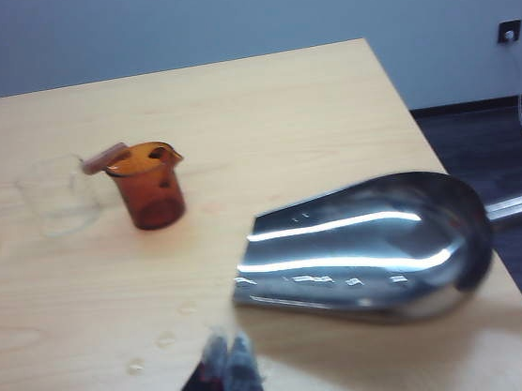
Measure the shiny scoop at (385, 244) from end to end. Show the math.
True span ~ 16.3 cm
Opposite edges: (250, 234), (492, 252)
Apparent span = sqrt((492 - 250)**2 + (252 - 234)**2) = 243 px
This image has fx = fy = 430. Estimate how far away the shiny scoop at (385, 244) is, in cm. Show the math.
Distance from the camera = focal length * true span / apparent span = 430 * 16.3 / 243 = 28.8 cm
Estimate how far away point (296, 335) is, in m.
0.264
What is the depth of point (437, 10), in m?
1.752
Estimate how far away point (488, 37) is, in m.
1.823
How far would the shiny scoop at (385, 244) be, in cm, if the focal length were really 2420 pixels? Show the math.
Distance from the camera = focal length * true span / apparent span = 2420 * 16.3 / 243 = 162.3 cm
